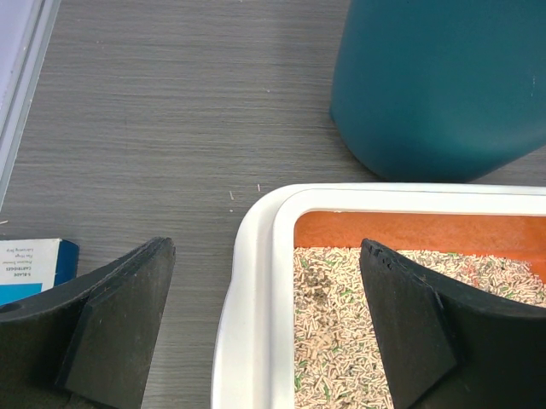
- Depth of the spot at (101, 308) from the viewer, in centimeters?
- Around 8.5 cm.
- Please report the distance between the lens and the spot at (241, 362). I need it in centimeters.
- Around 20.3 cm.
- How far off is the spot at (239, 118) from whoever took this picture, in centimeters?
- Around 39.8 cm.
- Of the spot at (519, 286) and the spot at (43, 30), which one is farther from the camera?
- The spot at (43, 30).
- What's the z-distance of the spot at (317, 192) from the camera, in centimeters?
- Around 19.5 cm.
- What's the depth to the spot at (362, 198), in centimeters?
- Around 19.9 cm.
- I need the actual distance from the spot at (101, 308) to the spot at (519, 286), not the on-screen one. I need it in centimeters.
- Around 39.6 cm.
